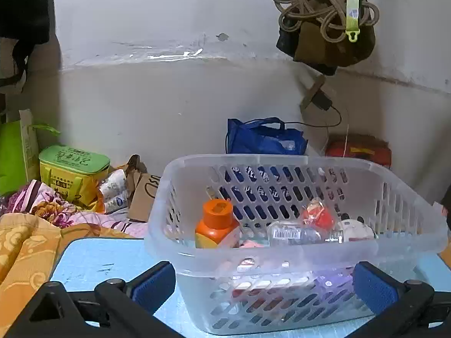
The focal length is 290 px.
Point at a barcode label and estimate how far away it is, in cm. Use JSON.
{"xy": [292, 234], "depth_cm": 30.9}
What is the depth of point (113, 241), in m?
0.375
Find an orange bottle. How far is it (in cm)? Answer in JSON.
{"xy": [218, 229], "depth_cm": 31.5}
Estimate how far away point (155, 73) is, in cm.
86.5
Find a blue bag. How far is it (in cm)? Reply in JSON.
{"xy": [252, 138], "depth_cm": 90.0}
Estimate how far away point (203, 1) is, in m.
0.767
